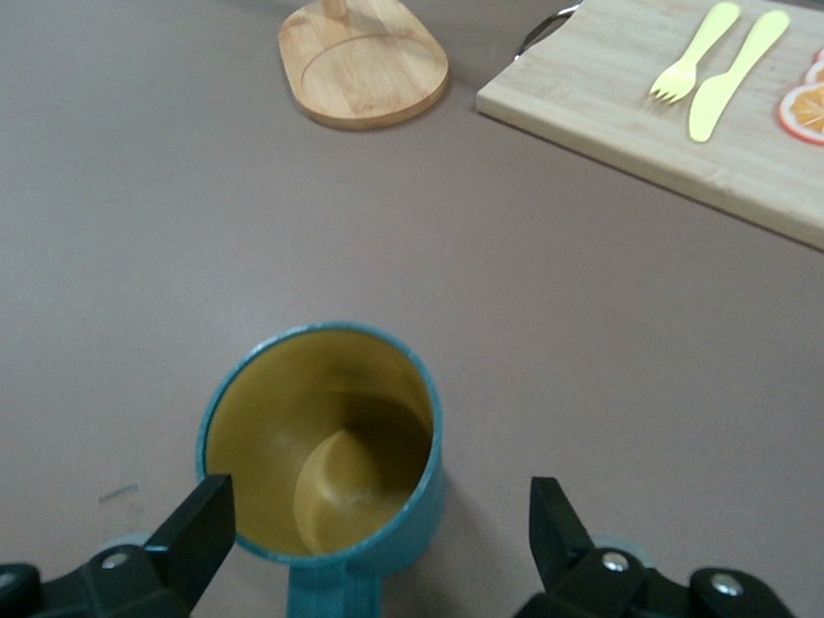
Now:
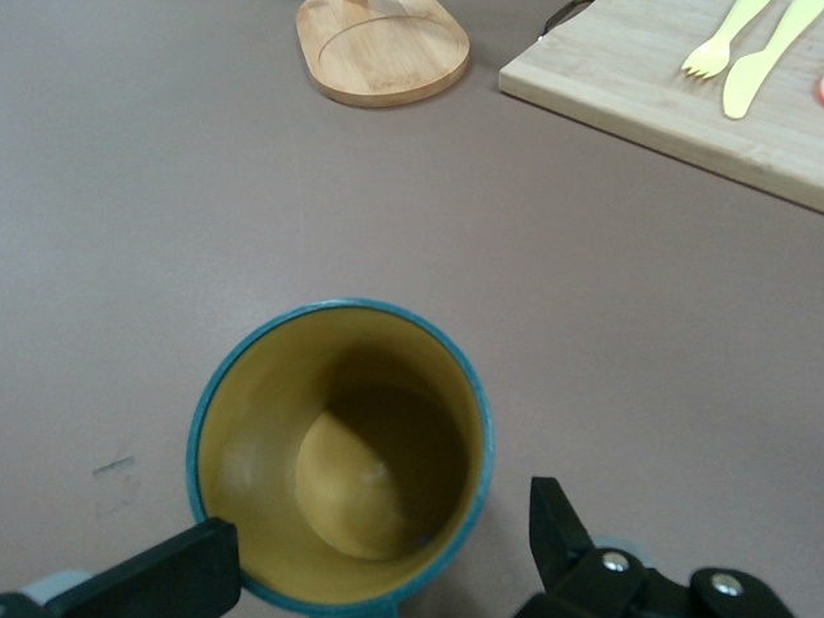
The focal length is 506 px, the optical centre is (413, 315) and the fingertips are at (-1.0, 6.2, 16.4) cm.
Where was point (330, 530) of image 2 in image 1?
[322, 547]
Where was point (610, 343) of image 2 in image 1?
[580, 365]
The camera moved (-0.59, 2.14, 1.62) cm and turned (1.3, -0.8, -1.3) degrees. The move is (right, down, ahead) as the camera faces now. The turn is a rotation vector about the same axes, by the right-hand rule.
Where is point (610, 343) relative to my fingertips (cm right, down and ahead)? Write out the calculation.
Match in image 1: (580, 365)
Lens distortion: small
Corrected for the turn = (580, 365) rotated by (-1.3, 0.8, 1.3) degrees = (587, 381)
Shift in y = 381 - 343 = 38 px
Pixels from centre = 381 - 315 = 66 px
Depth = (focal length × move down - pixels from centre × move ahead) / shift = (506 × 2.14 - 66 × 1.62) / 38 = (1082.84 - 106.92) / 38 = 975.92 / 38 = 25.7 cm
Right of the camera = (x - centre x) × depth / focal length = (610 - 413) × 25.7 / 506 = 10.0 cm
Down from the camera = (y - centre y) × depth / focal length = (343 - 315) × 25.7 / 506 = 1.4 cm
Offset = (right, down, depth) - fingertips = (10.0, 1.4, 25.7) - (-1.0, 6.2, 16.4) = (11.0, -4.8, 9.3) cm
Between the fingers? no
